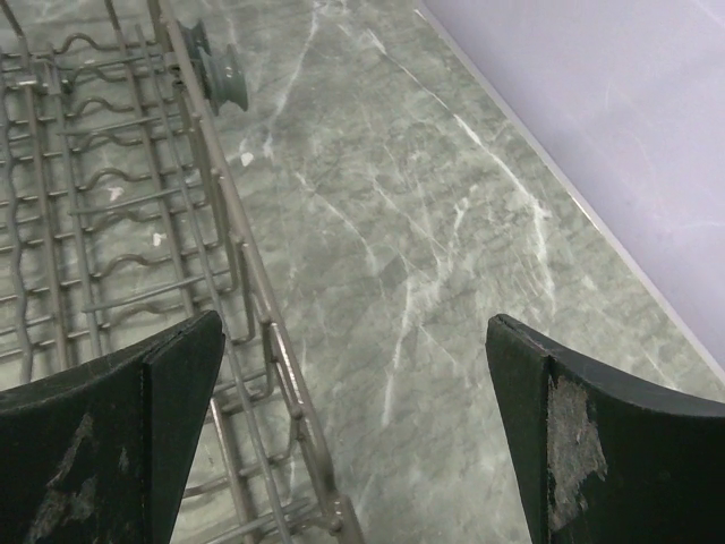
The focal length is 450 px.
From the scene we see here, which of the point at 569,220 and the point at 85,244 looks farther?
the point at 569,220

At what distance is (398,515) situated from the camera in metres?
0.196

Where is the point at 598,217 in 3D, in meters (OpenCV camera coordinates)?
(0.163, -0.037, 0.317)

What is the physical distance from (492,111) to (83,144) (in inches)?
10.92

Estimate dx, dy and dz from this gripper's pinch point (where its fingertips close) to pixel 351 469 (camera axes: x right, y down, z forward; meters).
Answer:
(-0.006, 0.075, 0.053)

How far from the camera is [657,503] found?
0.219 ft

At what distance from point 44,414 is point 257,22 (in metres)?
0.356

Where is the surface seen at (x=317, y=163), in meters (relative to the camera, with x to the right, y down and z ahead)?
(-0.034, -0.067, 0.286)

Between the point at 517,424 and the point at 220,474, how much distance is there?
13.5 centimetres

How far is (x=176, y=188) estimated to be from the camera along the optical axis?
251mm

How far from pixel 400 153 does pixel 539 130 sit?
14.4 centimetres

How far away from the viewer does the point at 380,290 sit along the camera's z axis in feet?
0.818

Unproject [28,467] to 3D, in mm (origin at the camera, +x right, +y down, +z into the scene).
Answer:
(-48, 28, 62)

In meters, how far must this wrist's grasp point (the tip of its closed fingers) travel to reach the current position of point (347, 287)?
0.098

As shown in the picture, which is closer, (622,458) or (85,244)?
(622,458)

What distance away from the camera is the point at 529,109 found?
372 mm

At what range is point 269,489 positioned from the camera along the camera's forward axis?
193 mm

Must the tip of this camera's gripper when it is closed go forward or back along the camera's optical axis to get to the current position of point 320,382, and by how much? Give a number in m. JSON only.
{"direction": "forward", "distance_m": 0.070}

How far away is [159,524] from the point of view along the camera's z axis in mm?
100

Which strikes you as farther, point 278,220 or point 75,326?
point 278,220

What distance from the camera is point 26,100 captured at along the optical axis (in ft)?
0.874

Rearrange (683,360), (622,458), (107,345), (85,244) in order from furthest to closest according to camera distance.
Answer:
(683,360)
(85,244)
(107,345)
(622,458)

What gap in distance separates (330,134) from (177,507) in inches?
9.57

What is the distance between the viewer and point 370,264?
10.10 inches

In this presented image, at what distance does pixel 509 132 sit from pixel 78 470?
0.328 m

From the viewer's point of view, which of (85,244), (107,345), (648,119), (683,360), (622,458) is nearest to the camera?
(622,458)

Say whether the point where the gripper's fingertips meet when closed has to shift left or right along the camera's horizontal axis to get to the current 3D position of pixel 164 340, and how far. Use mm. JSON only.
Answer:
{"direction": "left", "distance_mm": 48}
